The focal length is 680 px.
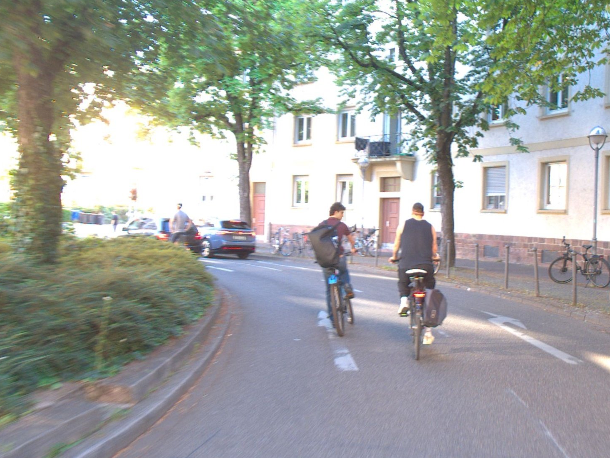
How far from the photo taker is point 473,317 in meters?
11.1

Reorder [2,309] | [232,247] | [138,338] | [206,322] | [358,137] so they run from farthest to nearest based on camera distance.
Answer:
[358,137]
[232,247]
[206,322]
[138,338]
[2,309]

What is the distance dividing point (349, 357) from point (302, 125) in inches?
1106

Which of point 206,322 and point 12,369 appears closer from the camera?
point 12,369

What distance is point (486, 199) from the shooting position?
25.2 m

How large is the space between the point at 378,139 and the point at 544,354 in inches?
909

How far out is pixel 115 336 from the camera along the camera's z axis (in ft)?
20.4

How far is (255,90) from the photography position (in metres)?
31.1

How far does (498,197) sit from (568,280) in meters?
8.35

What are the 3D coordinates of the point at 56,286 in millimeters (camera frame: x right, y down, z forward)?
(-2338, 515, 6558)

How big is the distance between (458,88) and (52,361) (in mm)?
19720

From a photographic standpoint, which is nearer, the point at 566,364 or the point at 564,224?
the point at 566,364

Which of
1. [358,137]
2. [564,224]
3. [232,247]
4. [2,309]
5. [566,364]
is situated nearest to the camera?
[2,309]

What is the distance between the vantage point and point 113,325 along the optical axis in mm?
6106

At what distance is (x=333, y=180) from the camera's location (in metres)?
32.7

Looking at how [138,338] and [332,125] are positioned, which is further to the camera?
[332,125]

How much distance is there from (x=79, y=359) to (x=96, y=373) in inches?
6.8

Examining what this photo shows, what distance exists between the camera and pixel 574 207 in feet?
68.6

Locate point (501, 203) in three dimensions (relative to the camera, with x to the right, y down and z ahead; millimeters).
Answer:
(7231, -877, 24527)

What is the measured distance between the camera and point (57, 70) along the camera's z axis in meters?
11.3

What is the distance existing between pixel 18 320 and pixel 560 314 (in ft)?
29.9

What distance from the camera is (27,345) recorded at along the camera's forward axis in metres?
5.54

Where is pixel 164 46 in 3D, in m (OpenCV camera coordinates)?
(-2.44, -3.02, 11.94)
